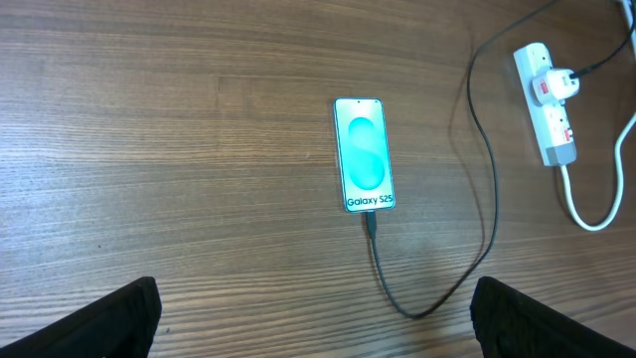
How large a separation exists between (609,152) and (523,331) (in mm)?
739

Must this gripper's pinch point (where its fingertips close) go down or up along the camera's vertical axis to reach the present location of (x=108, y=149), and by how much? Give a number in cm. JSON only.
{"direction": "up", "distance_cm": 6.4}

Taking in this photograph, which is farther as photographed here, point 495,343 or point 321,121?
point 321,121

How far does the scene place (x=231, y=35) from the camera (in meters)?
0.38

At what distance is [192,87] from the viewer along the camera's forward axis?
14.12 inches

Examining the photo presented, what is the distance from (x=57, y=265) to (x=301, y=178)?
0.833 ft

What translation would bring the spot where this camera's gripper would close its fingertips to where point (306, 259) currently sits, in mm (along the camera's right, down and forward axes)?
(-13, 59, 282)

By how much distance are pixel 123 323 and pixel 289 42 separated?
39.0cm

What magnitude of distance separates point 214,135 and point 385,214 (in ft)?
0.76

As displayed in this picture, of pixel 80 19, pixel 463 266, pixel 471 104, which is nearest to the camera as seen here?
pixel 80 19

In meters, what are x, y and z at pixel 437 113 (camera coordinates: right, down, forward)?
(0.175, -0.097, 0.473)

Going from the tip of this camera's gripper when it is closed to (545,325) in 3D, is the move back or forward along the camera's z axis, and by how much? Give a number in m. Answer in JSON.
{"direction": "back", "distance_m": 0.028}

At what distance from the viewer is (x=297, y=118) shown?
1.301ft

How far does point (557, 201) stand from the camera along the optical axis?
1.767ft

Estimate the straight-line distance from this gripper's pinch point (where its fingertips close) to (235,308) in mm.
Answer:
283

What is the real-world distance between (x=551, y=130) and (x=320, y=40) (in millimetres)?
401

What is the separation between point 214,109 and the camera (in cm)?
36.3

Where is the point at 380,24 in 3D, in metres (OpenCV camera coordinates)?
(0.088, -0.223, 0.459)

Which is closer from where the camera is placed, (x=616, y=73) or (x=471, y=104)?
(x=471, y=104)

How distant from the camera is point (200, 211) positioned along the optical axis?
344 millimetres

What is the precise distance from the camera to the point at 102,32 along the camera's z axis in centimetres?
33.5

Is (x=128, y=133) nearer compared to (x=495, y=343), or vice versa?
(x=495, y=343)

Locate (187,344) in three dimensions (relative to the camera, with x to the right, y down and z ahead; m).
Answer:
(-0.133, 0.167, 0.324)

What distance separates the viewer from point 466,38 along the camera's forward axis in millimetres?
515

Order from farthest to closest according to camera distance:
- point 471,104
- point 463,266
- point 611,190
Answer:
point 611,190 → point 471,104 → point 463,266

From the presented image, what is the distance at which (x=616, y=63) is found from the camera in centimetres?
65.3

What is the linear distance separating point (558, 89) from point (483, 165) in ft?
0.54
